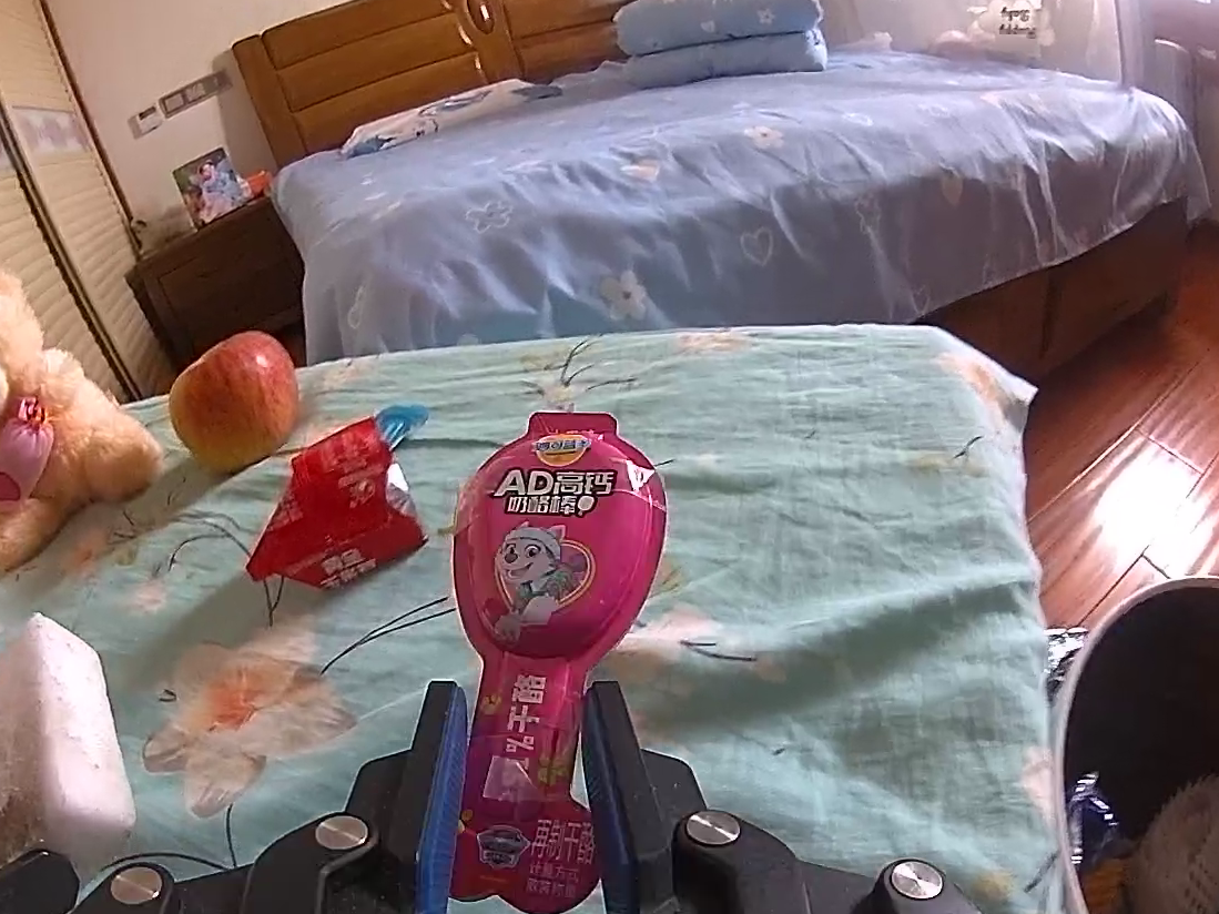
Of the two sideways gaps around the apple seen at (x=234, y=402), is the gap to the left border the smaller one?
yes

If you swept your gaze across the photo from one side edge to the other, which edge, left or right, should you start from to reach the red snack wrapper seen at (x=345, y=517) as early as possible?
left

Which way should the apple seen at (x=234, y=402) slide to get farther from the centre of the photo, left or right?
left

